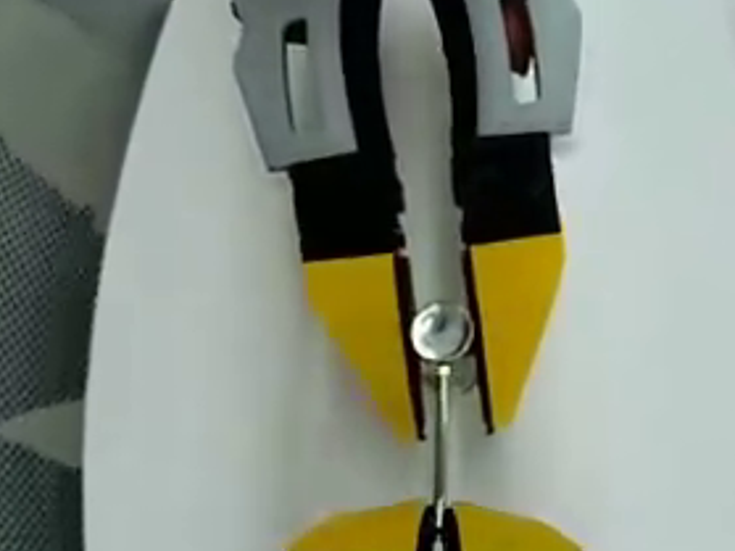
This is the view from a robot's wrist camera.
How far does the surface at x=6, y=544 sit from the surface at x=720, y=359? (in centimeters) No need to be exact. -> About 32 centimeters.
What's the camera depth reading for the surface at x=230, y=425? (in centimeters) No need to be exact. -> Roughly 18 centimeters.
Camera distance of the surface at x=262, y=177? (in centimeters) No need to be exact. -> Roughly 21 centimeters.
Distance of the surface at x=6, y=544 from the lens? (in centimeters) No need to be exact. -> 21 centimeters from the camera.
Depth reading at the surface at x=712, y=61? (in centimeters) No need to be exact. -> Maybe 19 centimeters.
